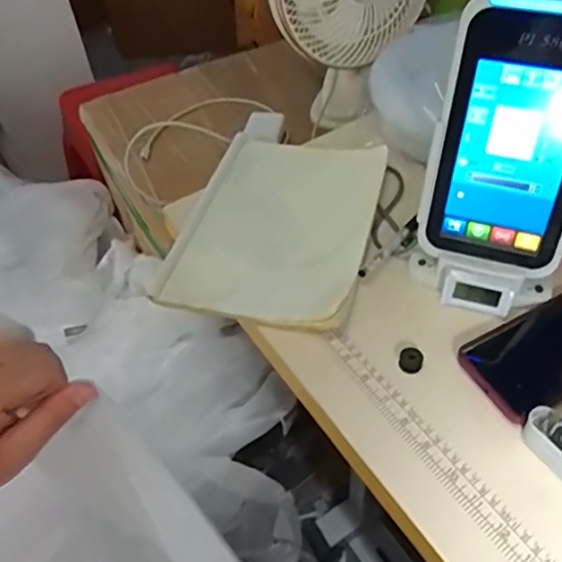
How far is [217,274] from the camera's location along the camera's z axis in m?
0.565

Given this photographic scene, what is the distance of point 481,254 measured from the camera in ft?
1.684

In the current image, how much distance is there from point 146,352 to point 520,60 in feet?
1.810

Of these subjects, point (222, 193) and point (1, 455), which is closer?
point (1, 455)

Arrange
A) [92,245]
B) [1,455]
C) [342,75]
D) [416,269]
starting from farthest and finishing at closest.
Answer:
[92,245]
[342,75]
[416,269]
[1,455]

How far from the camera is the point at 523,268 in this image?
1.645ft

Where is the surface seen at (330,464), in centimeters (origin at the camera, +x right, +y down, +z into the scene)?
(10.2, 37.7, 115.9)

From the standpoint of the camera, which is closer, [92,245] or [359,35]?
[359,35]

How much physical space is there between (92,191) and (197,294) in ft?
1.921

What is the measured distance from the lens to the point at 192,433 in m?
0.776

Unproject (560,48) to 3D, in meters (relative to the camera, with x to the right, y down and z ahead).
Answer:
(0.209, -0.174, 0.412)

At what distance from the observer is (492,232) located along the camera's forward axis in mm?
501

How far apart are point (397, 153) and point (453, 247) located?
177mm

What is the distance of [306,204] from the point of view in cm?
61.7

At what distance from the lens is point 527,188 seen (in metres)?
0.473

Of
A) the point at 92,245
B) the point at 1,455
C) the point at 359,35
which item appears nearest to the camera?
the point at 1,455

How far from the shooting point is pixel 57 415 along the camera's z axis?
351 millimetres

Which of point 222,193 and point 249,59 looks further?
point 249,59

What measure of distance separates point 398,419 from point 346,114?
0.515 meters

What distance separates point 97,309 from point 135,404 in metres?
0.153

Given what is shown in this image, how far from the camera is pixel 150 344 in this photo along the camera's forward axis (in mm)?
750

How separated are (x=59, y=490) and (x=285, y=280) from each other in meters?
0.273

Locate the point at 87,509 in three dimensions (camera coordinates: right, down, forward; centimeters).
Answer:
(-16.5, 19.5, 49.1)
